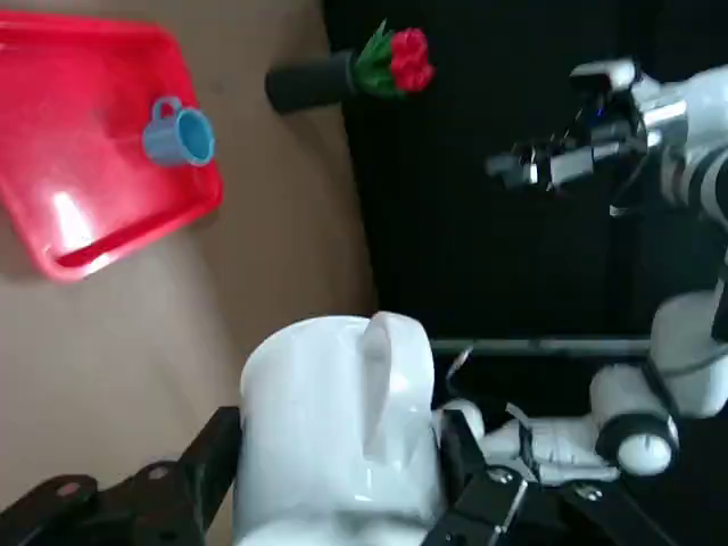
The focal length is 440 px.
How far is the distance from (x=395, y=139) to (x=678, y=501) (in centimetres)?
125.1

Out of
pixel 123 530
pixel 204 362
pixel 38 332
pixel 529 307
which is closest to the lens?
pixel 123 530

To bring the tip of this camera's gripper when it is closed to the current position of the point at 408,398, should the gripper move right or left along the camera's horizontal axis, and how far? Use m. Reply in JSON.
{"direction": "right", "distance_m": 0.021}

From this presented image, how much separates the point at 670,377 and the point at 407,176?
3.042 ft

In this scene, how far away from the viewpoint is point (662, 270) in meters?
1.213

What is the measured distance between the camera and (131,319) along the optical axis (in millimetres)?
581

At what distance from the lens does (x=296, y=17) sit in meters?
1.079

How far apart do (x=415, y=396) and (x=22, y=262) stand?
1.643ft

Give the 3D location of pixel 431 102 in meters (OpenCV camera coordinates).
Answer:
(0.185, -0.495, 1.235)

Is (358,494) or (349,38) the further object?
(349,38)

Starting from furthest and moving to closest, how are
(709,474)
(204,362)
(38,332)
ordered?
(709,474) > (204,362) > (38,332)

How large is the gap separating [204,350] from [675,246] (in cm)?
120.3

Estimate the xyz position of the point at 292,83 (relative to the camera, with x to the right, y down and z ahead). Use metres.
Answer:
(-0.152, -0.409, 0.918)

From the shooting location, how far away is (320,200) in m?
1.154

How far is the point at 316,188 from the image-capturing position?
113.7cm

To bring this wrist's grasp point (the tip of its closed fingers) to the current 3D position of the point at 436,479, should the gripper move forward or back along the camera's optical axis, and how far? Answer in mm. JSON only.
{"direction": "back", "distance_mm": 29}

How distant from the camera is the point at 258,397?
14.5 centimetres

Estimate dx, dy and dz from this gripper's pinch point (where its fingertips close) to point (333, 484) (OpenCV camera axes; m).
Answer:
(0.000, 0.004, -0.039)

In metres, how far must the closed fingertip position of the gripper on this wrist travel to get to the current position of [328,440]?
0.031

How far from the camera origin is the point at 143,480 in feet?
0.326

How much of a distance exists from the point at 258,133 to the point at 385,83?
10.75 inches

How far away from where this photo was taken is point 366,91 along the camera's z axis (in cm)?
90.1

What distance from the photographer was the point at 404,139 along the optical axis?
4.292ft

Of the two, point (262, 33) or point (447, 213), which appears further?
point (447, 213)

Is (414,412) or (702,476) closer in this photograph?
(414,412)

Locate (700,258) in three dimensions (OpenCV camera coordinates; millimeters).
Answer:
(890, -55, 1164)

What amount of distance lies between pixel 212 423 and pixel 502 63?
1.230 meters
